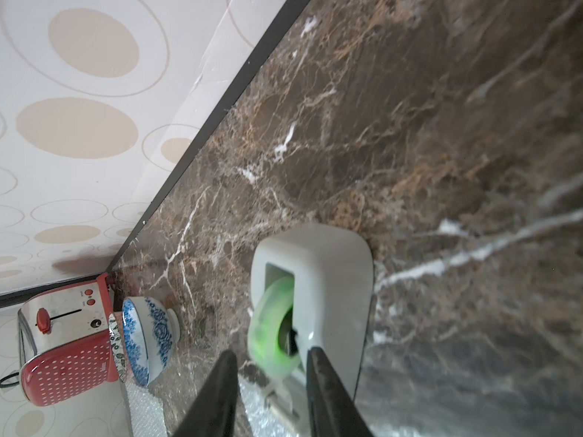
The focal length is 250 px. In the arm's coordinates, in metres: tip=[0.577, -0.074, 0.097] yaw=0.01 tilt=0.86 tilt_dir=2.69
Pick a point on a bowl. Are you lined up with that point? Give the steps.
Bowl: pixel (152, 333)
Spot straight below the gripper: (332, 323)
Error right in the picture ≈ -0.260 m
Error up in the picture ≈ -0.111 m
Picture right, in the arm's axes = (cos(yaw), sin(yaw)) = (cos(0.01), sin(0.01)) = (1.000, 0.010)
Picture up, in the arm's axes = (-sin(yaw), cos(yaw)) = (-0.010, 1.000)
Move = error right × picture right + error up × picture up = -0.260 × (1.000, 0.010) + (-0.111) × (-0.010, 1.000) = (-0.259, -0.114) m
New position = tip + move = (0.577, -0.074) + (-0.259, -0.114) = (0.318, -0.188) m
Length of the move = √((-0.259)² + (-0.114)²) = 0.283 m
Lined up (within 0.02 m)? 0.283 ≥ 0.02, so no
